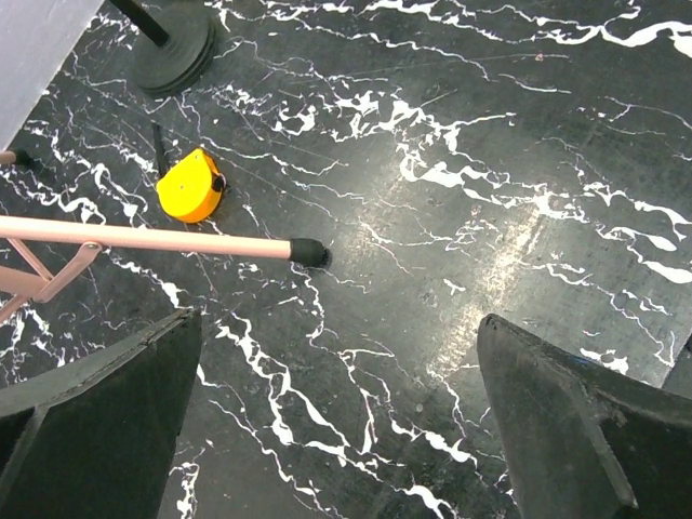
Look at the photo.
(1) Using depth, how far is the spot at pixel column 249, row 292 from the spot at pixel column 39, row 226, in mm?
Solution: 154
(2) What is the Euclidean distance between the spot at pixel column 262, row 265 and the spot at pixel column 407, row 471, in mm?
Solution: 191
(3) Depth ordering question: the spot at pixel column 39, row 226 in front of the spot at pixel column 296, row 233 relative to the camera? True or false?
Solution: true
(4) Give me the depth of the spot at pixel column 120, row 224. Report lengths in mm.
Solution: 460
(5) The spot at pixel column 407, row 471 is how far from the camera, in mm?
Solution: 298
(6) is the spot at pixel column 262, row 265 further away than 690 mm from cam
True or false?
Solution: false
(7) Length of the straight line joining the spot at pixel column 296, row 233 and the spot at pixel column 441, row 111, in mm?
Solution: 148
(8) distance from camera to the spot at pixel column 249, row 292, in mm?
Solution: 381
